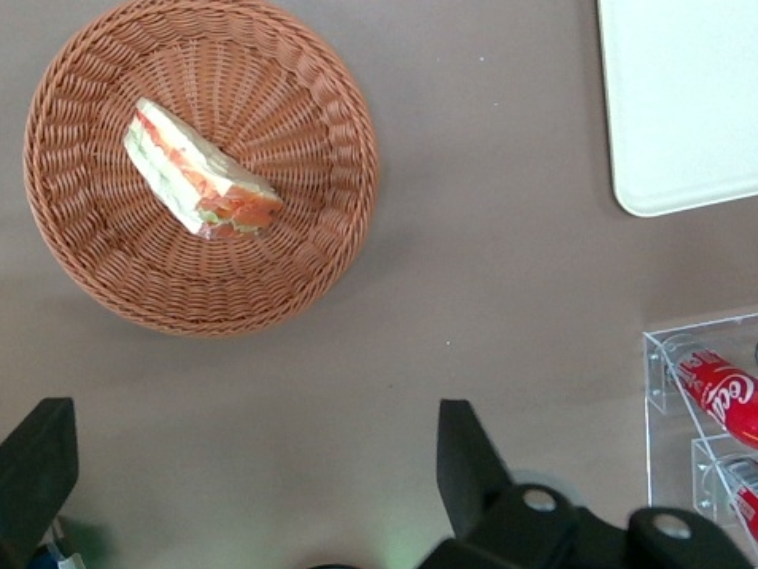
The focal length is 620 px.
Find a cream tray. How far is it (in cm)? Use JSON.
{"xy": [717, 46], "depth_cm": 54.3}
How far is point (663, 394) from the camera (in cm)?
62.3
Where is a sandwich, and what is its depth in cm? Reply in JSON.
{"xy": [202, 174], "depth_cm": 45.4}
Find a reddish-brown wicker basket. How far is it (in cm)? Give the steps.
Location: (81, 236)
Edge pixels: (24, 162), (377, 162)
Size in the image = 377 - 24 = 353 px
Real size ≈ 29.0 cm
Distance from the camera = focal length * real size / size in the image = 620 * 29.0 / 353 = 50.9 cm
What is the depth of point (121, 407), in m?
0.624
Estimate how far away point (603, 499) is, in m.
0.661
